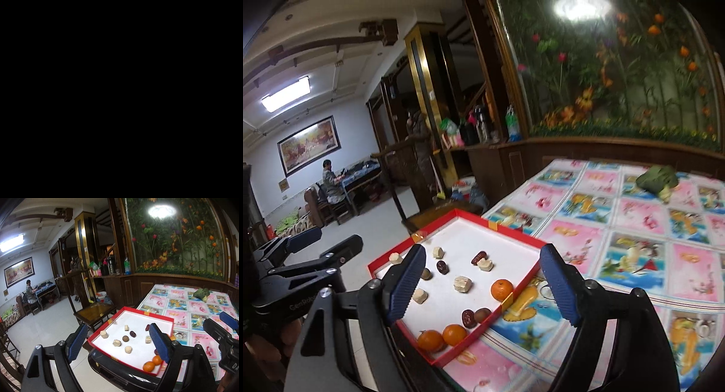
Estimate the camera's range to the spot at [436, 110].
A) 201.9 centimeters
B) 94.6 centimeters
A) 201.9 centimeters
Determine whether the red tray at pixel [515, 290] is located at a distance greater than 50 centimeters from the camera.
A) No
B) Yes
A) No
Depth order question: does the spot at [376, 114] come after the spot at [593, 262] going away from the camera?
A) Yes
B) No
A) Yes
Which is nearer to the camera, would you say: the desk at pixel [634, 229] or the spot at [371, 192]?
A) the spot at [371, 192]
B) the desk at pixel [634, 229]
B) the desk at pixel [634, 229]
